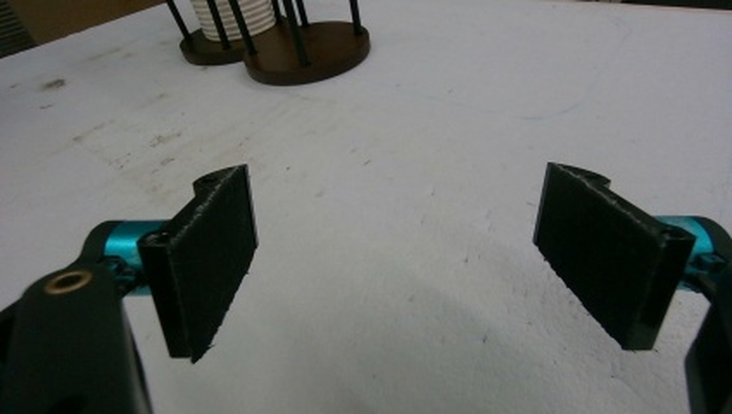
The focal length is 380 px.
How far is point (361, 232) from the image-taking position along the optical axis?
169 millimetres

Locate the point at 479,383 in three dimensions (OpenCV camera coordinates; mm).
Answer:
(36, 56, 117)

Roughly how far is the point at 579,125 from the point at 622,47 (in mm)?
110

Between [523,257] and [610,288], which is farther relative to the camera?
[523,257]

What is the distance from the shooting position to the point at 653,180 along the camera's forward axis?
169 mm

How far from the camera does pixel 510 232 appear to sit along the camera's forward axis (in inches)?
6.23

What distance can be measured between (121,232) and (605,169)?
194mm

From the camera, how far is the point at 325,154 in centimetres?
21.6

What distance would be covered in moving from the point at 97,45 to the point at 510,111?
464mm

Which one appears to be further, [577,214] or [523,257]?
[523,257]

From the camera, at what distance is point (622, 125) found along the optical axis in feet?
0.66

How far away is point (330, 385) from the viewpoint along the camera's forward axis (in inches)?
4.83

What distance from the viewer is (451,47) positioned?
0.30 meters

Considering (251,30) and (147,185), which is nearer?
(147,185)

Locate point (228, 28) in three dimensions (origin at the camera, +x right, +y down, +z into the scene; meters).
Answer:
(-0.124, -0.162, 0.339)

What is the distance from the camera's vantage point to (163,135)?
25.7 centimetres

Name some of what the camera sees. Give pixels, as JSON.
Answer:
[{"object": "rack", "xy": [306, 47]}]

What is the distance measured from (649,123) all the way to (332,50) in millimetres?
219
